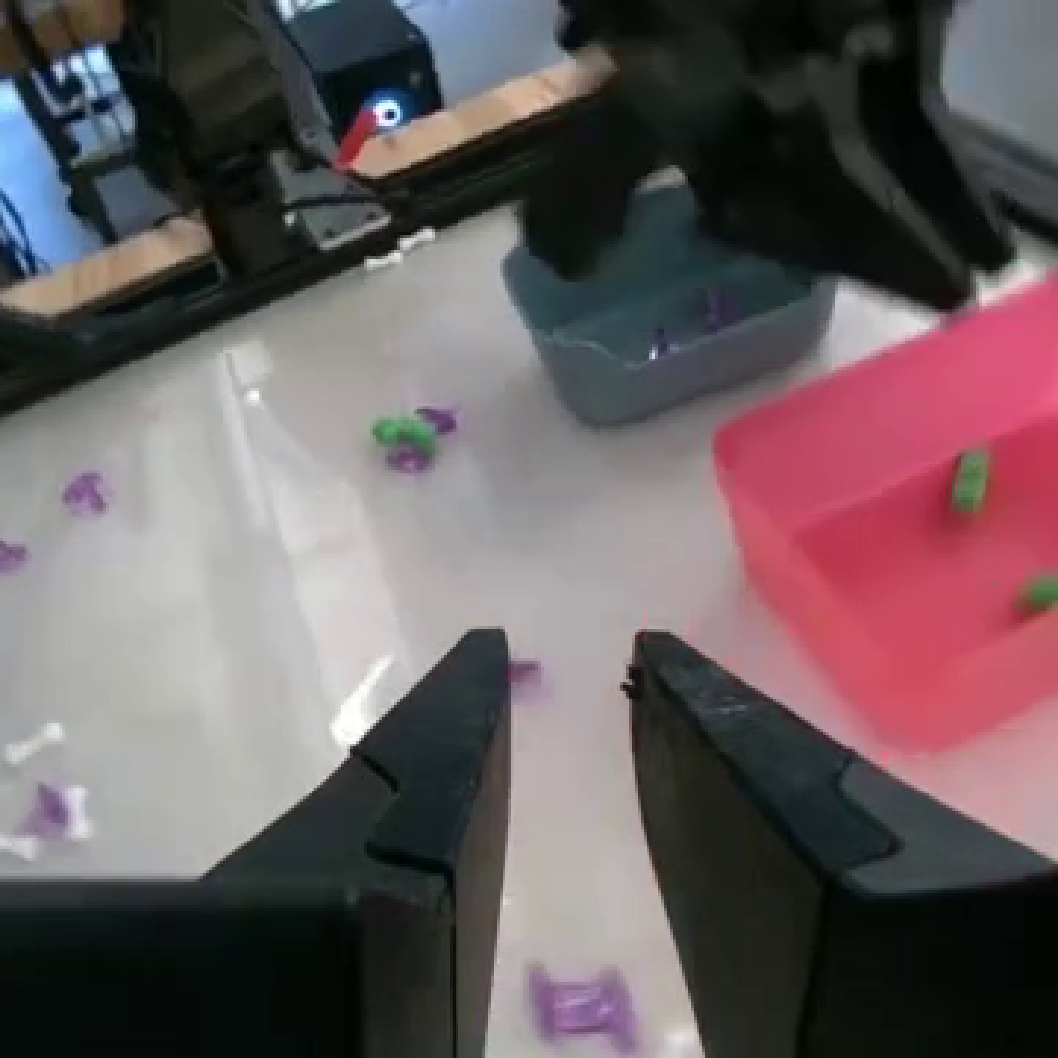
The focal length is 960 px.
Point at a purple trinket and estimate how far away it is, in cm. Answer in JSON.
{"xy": [577, 1009], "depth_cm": 28.9}
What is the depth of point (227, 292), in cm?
62.3
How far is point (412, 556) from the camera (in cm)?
43.8
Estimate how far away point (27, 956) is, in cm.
3.6
